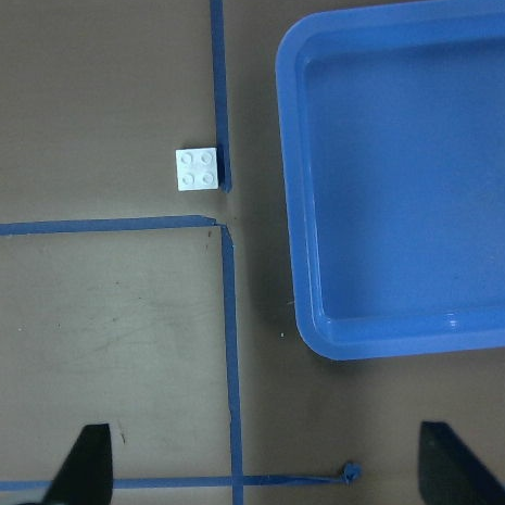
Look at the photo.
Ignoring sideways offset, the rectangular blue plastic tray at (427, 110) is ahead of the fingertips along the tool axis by 26 centimeters.
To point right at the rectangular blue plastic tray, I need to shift 14 centimeters right and 14 centimeters up.
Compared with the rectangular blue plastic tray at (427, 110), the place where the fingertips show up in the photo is lower.
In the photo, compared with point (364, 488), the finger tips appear higher.
